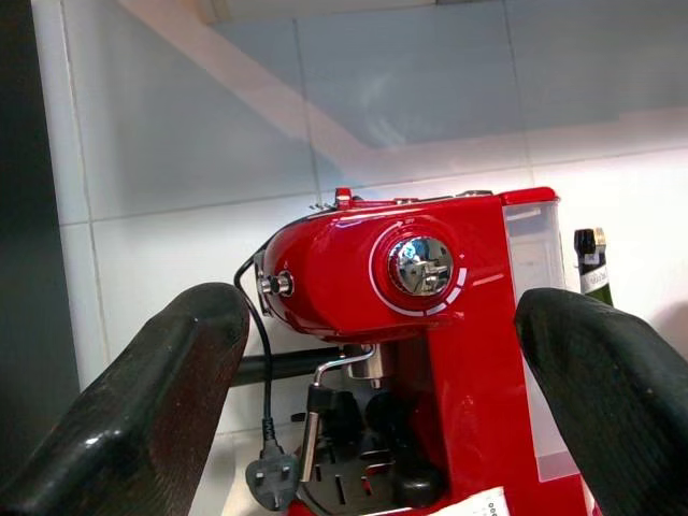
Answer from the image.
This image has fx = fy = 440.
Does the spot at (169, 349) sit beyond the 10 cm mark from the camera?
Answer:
nope
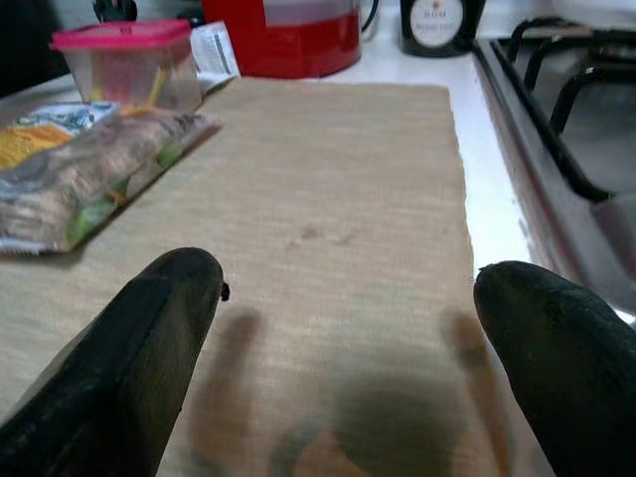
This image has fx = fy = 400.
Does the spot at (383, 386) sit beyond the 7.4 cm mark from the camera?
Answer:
yep
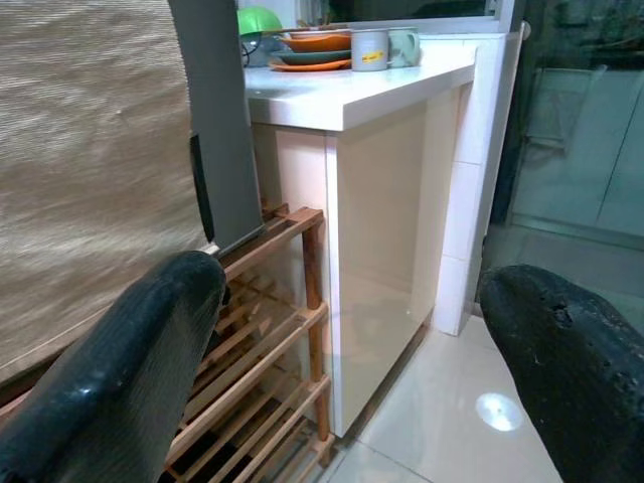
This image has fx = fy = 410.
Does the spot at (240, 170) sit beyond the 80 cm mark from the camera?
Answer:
nope
